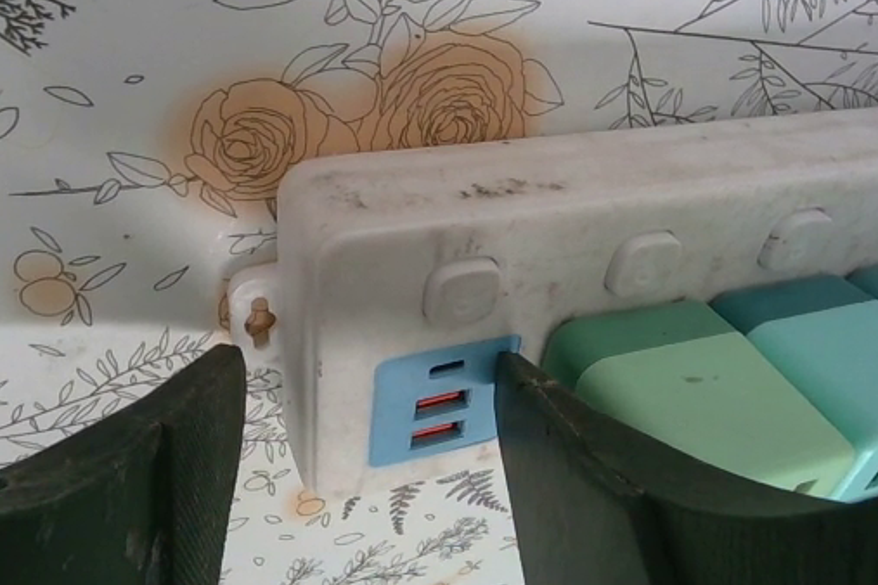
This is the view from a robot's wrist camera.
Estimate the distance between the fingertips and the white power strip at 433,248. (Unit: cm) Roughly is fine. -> around 4 cm
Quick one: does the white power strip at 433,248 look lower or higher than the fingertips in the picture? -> higher
